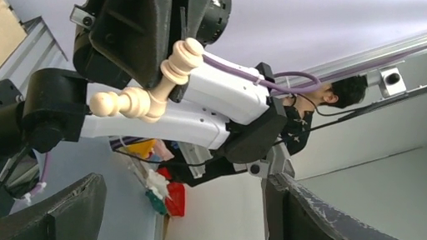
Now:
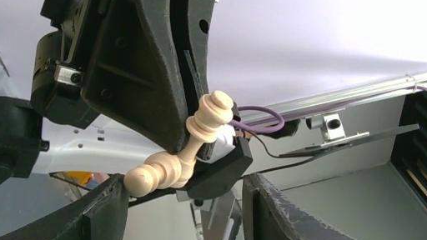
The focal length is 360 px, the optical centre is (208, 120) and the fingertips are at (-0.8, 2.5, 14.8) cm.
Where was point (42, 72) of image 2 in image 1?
[81, 35]
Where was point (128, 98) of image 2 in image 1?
[127, 44]
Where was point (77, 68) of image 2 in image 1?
[90, 13]
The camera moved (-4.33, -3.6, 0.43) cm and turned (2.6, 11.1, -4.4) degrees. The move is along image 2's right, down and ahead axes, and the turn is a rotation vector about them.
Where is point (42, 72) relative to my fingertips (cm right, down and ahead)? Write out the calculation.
In image 1: (81, 35)
Lens distortion: small
Without the rotation = (81, 35) rotated by (-2.6, -11.1, 4.4) degrees = (5, 32)
Disparity in y = 32 − 72 = -40 px
Pixels from centre = 32 − 120 = -88 px
Depth = (focal length × move down − pixels from centre × move ahead) ÷ disparity = (360 × (-3.6) − (-88) × 0.43) ÷ (-40) = (-1296 − (-37.84)) ÷ (-40) = -1258.16 ÷ (-40) = 31.5 cm
Right of the camera ≈ -14.7 cm
Down from the camera ≈ -4.2 cm
Offset = (right, down, depth) − fingertips = (-14.7, -4.2, 31.5) − (-0.8, 2.5, 14.8) = (-13.9, -6.7, 16.7) cm
Would closing now pinch that exact spot? no
